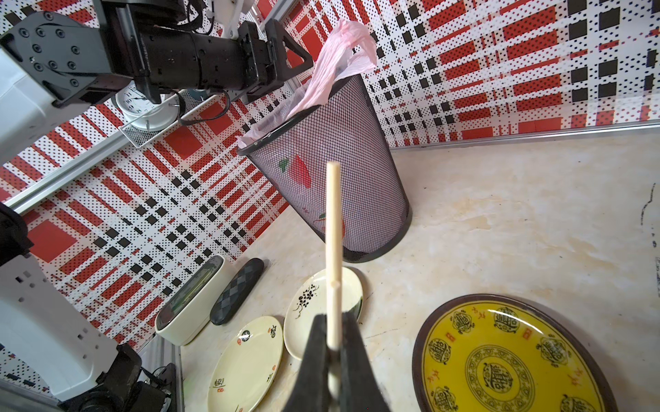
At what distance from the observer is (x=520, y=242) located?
0.305m

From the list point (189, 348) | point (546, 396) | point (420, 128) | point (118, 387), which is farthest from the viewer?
point (420, 128)

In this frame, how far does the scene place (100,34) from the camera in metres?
0.221

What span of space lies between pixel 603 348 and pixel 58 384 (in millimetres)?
643

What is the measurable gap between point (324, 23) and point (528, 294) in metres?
0.683

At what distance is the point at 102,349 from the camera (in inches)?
14.45

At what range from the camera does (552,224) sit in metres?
0.300

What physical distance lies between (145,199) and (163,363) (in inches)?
15.27

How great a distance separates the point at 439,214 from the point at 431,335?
0.205 meters

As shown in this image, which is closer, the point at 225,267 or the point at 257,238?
the point at 225,267

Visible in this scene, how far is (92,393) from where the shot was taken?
1.141 ft

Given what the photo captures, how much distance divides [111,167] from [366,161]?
2.147 feet

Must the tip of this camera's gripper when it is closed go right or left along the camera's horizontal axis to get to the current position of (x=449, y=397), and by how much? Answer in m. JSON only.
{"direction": "right", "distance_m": 0.118}

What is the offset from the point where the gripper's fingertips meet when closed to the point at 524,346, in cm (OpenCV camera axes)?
(18.9, 8.3, 13.3)

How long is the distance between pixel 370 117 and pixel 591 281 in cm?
30.7

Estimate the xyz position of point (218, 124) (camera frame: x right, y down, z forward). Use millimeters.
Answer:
(-354, -228, 715)

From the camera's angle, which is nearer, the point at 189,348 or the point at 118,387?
the point at 118,387

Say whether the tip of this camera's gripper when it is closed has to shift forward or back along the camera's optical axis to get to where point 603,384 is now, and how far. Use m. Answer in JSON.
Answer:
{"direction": "forward", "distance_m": 0.084}

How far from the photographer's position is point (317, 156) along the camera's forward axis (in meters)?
0.316

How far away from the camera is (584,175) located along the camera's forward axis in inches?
12.70

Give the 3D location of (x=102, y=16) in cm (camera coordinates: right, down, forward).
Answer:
(-22.4, -16.9, 22.4)

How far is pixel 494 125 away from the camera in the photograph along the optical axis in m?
0.508

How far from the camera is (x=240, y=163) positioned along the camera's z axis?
0.763 m

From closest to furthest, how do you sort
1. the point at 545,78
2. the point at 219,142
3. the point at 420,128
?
the point at 545,78, the point at 420,128, the point at 219,142

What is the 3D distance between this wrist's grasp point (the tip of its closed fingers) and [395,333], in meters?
0.256

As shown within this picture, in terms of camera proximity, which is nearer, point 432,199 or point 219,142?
point 432,199

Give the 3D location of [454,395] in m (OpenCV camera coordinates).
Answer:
(0.123, 0.181, 0.232)
